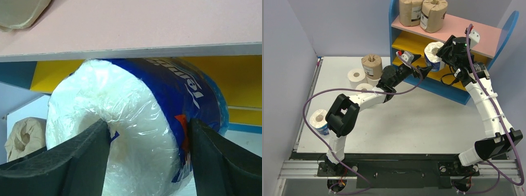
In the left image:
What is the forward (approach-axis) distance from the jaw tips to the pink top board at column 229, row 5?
Something like 0.8 centimetres.
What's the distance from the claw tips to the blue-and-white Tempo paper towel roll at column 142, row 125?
It's 2.5 centimetres.
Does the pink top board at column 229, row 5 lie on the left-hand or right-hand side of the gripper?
The pink top board at column 229, row 5? right.
